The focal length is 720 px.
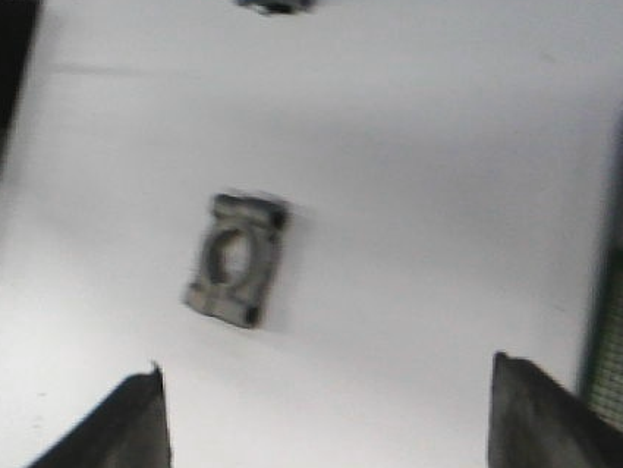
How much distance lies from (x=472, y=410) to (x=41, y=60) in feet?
1.175

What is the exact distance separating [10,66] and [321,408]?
328 mm

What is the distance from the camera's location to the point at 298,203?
297mm

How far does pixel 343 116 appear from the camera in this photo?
0.289 m

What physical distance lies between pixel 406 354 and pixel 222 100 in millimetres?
156

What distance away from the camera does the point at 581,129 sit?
0.741 feet

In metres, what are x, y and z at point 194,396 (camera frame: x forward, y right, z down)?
(0.315, -0.051, 0.070)

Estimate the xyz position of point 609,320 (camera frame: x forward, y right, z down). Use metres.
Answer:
(0.207, 0.085, 0.025)

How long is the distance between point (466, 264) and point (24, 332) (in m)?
0.277

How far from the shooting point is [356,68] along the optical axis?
0.948ft

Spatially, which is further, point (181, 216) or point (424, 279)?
point (181, 216)

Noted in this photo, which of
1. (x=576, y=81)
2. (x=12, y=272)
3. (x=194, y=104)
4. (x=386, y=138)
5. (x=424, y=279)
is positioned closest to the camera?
(x=576, y=81)

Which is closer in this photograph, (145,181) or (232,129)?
(232,129)

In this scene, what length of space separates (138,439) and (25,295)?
35.1 cm

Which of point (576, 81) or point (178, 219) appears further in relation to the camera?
point (178, 219)

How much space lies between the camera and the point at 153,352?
0.338 metres

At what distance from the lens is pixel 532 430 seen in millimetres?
95

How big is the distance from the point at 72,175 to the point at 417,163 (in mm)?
230

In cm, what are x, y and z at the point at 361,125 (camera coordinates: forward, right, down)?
(28.3, 2.0, -4.3)

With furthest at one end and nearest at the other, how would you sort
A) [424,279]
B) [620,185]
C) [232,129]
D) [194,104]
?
[194,104]
[232,129]
[424,279]
[620,185]

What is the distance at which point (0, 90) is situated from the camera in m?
0.465

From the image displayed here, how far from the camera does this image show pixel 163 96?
0.370 meters

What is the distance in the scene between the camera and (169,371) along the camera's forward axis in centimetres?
32.8
